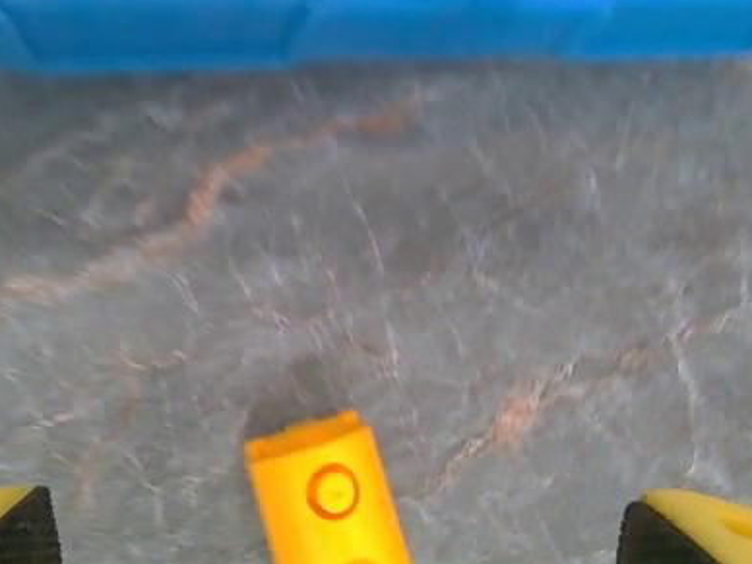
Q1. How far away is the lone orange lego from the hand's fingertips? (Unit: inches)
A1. I'd put it at 3.7 in.

